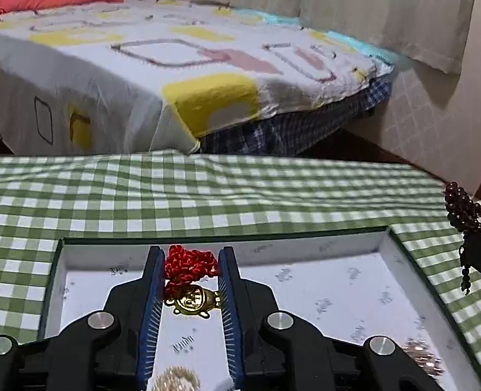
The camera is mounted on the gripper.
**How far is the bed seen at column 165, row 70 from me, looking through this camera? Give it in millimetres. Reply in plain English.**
The distance between the lens and the bed seen at column 165, row 70 is 547 mm.

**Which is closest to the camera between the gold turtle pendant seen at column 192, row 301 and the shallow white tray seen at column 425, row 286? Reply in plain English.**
Of the two, the gold turtle pendant seen at column 192, row 301 and the shallow white tray seen at column 425, row 286, the one nearest the camera is the gold turtle pendant.

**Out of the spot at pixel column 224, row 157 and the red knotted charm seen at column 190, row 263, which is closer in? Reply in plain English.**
Comparing the spot at pixel column 224, row 157 with the red knotted charm seen at column 190, row 263, the nearer to the camera is the red knotted charm seen at column 190, row 263.

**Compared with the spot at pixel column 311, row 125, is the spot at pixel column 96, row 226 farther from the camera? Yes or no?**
No

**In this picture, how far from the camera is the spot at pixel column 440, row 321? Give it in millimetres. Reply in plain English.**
The spot at pixel column 440, row 321 has a depth from the camera of 258 mm.

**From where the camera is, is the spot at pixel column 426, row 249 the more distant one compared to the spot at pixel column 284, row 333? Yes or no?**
Yes

